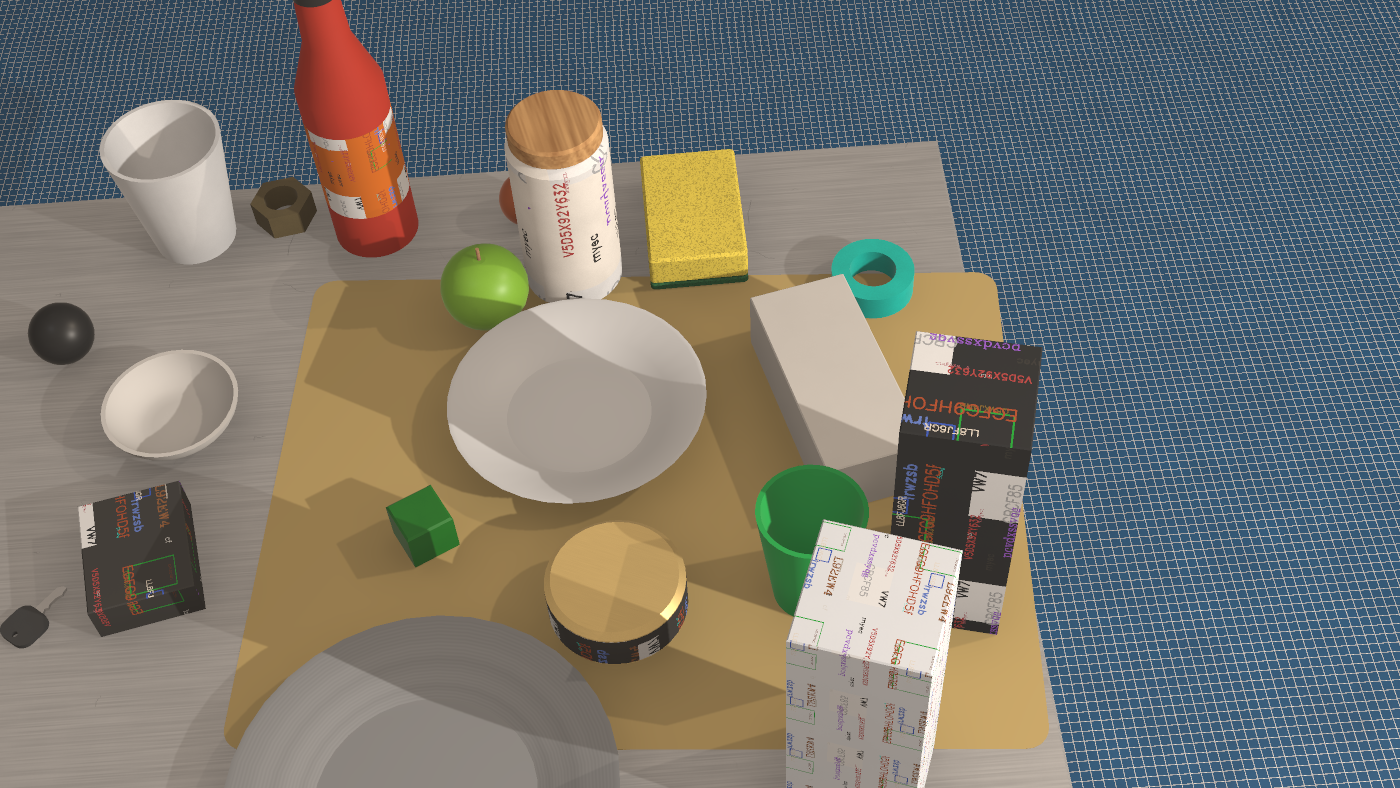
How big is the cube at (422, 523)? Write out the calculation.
Real span ~ 4.1 cm
Opposite edges: (408, 496), (438, 555)
Span in pixels = sqrt((438 - 408)**2 + (555 - 496)**2) = 66 px
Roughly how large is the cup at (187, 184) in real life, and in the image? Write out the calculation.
Real span ~ 11.5 cm
Opposite edges: (137, 107), (228, 247)
Span in pixels = sqrt((228 - 137)**2 + (247 - 107)**2) = 167 px
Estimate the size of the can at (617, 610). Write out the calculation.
Real span ~ 8.7 cm
Opposite edges: (609, 521), (623, 663)
Span in pixels = sqrt((623 - 609)**2 + (663 - 521)**2) = 143 px
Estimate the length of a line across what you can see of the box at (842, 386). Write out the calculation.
Real span ~ 7.4 cm
Opposite edges: (782, 413), (888, 367)
Span in pixels = sqrt((888 - 782)**2 + (413 - 367)**2) = 116 px
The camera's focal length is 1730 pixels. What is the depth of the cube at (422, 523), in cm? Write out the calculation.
Depth = focal length * real span / span in pixels = 1730 * 4.1 / 66 = 107.5 cm
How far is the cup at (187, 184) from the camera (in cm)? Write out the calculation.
Depth = focal length * real span / span in pixels = 1730 * 11.5 / 167 = 119.1 cm
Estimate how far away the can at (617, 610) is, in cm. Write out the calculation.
Depth = focal length * real span / span in pixels = 1730 * 8.7 / 143 = 105.3 cm
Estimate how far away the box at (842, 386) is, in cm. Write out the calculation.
Depth = focal length * real span / span in pixels = 1730 * 7.4 / 116 = 110.4 cm
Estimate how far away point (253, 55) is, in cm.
269.2
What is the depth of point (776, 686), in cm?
101.4
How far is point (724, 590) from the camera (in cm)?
105.6
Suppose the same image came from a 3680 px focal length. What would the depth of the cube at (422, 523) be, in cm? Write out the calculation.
Depth = focal length * real span / span in pixels = 3680 * 4.1 / 66 = 228.6 cm
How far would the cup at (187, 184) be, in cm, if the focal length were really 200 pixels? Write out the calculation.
Depth = focal length * real span / span in pixels = 200 * 11.5 / 167 = 13.8 cm
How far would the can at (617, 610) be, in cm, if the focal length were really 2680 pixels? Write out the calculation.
Depth = focal length * real span / span in pixels = 2680 * 8.7 / 143 = 163.0 cm
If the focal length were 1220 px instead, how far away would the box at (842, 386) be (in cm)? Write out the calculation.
Depth = focal length * real span / span in pixels = 1220 * 7.4 / 116 = 77.8 cm
